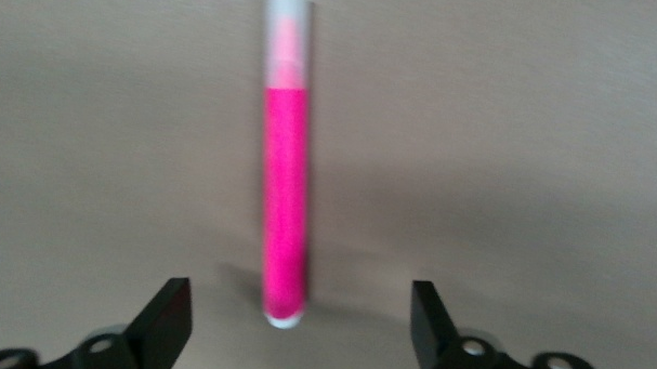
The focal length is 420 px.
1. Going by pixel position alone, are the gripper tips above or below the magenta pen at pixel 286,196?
Below.
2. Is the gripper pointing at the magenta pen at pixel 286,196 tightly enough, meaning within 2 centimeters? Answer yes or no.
No.
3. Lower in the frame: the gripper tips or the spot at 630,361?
The spot at 630,361.
